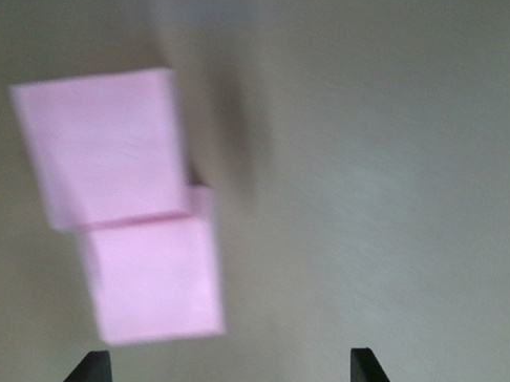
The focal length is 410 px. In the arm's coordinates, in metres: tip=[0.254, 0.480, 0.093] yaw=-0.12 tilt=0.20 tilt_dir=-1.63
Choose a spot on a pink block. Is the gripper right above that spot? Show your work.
Pink block: pixel (103, 138)
Spot straight below the gripper: (237, 255)
Offset right in the picture ≈ -0.052 m
Offset up in the picture ≈ 0.083 m
Picture right, in the arm's axes = (cos(yaw), sin(yaw)) = (cos(-0.12), sin(-0.12)) = (0.993, -0.120)
Picture up, in the arm's axes = (-sin(yaw), cos(yaw)) = (0.120, 0.993)
Move = offset right × picture right + offset up × picture up = -0.052 × (0.993, -0.120) + 0.083 × (0.120, 0.993) = (-0.042, 0.089) m
Target = tip + move = (0.254, 0.480) + (-0.042, 0.089) = (0.212, 0.569) m
Length of the move = √((-0.042)² + 0.089²) = 0.098 m
Lined up (within 0.02 m)? 0.098 ≥ 0.02, so no
